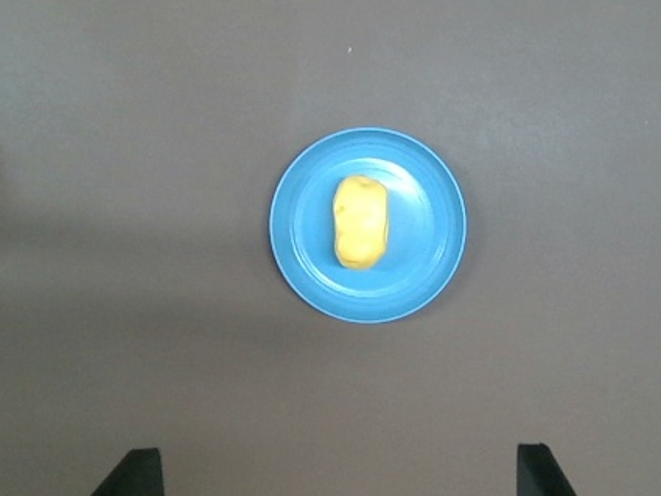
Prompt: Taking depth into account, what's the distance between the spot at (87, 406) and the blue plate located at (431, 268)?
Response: 39.9 cm.

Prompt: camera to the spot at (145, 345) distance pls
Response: 66.0 cm.

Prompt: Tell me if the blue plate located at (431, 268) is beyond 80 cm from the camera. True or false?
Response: False.

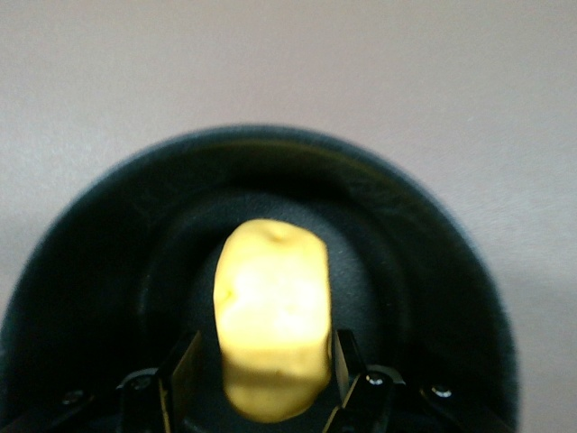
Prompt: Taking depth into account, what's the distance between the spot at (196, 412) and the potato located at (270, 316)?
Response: 10.0 cm.

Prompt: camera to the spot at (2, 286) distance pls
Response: 20.6 cm.

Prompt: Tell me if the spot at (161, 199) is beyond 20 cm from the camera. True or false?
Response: False.

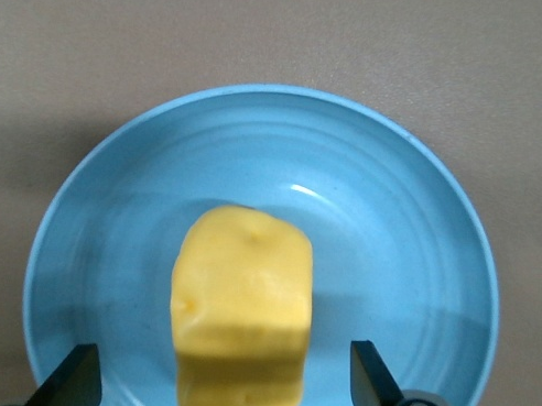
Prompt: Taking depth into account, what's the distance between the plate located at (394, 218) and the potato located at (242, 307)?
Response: 7.9 cm.

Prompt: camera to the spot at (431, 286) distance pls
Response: 18.6 cm.

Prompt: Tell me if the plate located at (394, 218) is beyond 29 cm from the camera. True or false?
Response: False.

